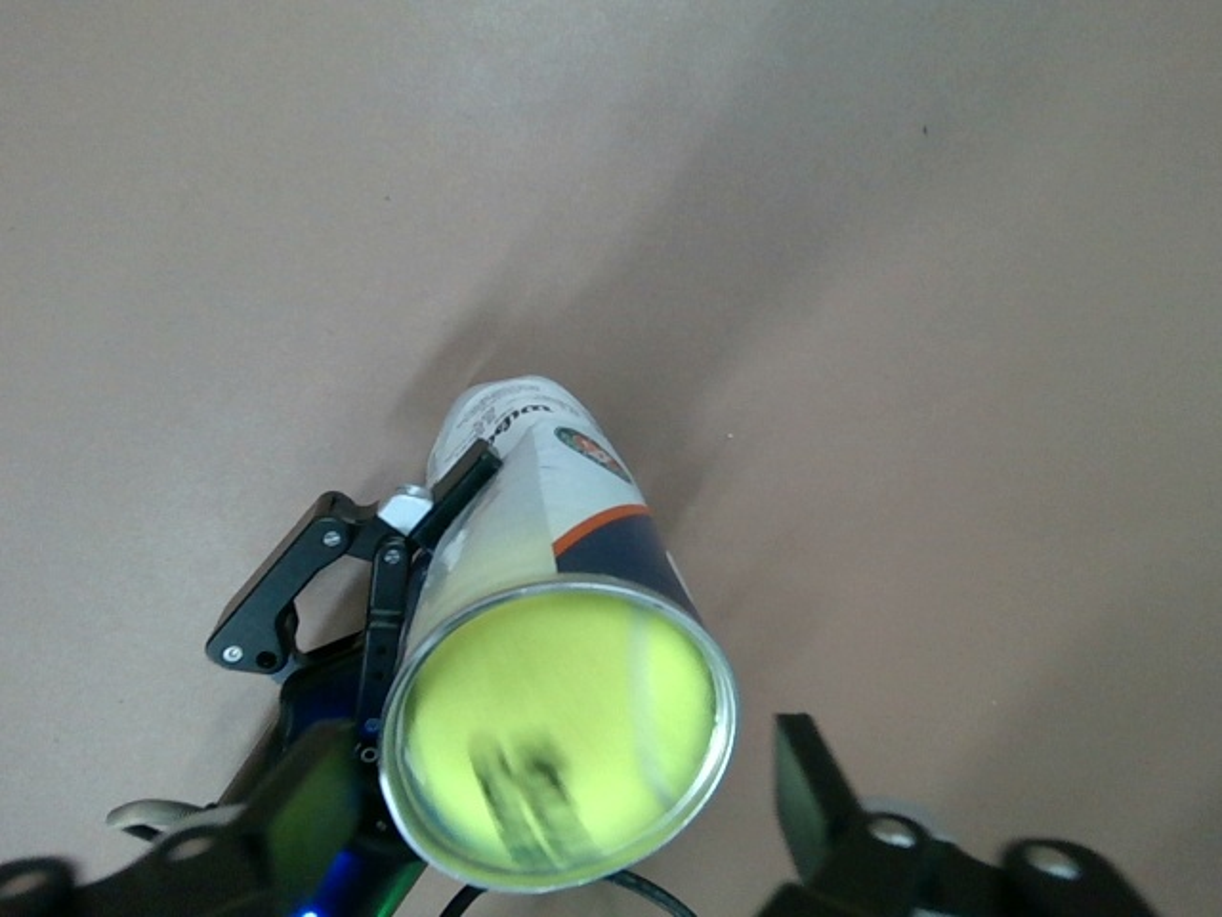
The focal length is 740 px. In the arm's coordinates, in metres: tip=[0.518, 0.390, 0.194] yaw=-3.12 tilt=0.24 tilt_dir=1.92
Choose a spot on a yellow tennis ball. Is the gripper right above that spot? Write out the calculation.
Yellow tennis ball: pixel (564, 738)
Where the gripper would land: (566, 730)
Error right in the picture ≈ -0.001 m
Error up in the picture ≈ 0.010 m
Picture right, in the arm's axes = (cos(yaw), sin(yaw)) = (cos(-3.12), sin(-3.12)) = (-1.000, -0.022)
Picture up, in the arm's axes = (-sin(yaw), cos(yaw)) = (0.022, -1.000)
Move = error right × picture right + error up × picture up = -0.001 × (-1.000, -0.022) + 0.010 × (0.022, -1.000) = (0.001, -0.010) m
Goal = tip + move = (0.518, 0.390) + (0.001, -0.010) = (0.519, 0.380) m
Distance to move = √(0.001² + (-0.010)²) = 0.010 m
Lined up (within 0.02 m)? 0.010 < 0.02, so yes
